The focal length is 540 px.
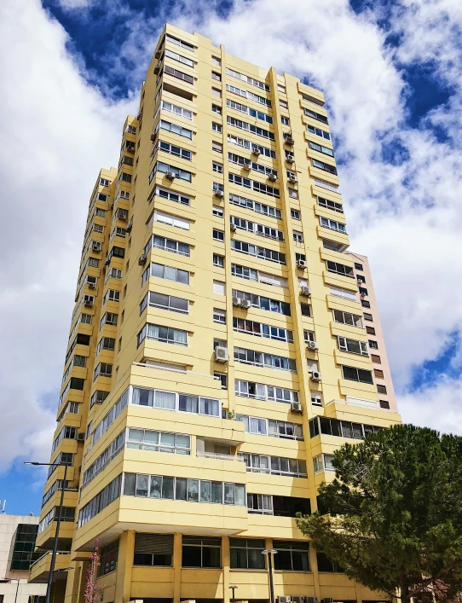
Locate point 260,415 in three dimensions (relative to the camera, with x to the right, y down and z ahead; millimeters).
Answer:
(2129, 8268, 39317)

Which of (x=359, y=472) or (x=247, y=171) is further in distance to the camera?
(x=247, y=171)

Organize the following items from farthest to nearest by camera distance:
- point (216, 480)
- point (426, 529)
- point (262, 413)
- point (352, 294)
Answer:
point (352, 294)
point (262, 413)
point (216, 480)
point (426, 529)

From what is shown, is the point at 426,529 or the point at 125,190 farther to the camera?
the point at 125,190

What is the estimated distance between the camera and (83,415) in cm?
4860

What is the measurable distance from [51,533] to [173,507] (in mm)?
17735

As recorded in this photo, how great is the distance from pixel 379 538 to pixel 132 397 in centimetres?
1560

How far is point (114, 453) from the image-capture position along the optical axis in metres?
32.6

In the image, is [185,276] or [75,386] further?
[75,386]

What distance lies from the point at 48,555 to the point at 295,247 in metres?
32.9

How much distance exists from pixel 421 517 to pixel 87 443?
2604 cm

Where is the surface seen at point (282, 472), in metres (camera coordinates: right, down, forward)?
(3.60, 11.95, 37.91)

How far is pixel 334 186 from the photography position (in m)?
54.6

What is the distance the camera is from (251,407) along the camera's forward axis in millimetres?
39185

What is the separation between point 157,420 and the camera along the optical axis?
32257 millimetres

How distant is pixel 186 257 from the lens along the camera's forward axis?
137ft

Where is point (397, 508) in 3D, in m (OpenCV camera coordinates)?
(8.27, 10.27, 26.99)

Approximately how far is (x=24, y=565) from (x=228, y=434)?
57.8m

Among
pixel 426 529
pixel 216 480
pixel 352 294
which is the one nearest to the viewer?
pixel 426 529

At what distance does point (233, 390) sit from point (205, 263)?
33.7ft

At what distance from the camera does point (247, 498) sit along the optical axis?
3566 centimetres

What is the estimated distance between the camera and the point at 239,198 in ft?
158

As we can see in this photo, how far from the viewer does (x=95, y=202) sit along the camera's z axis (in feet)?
200
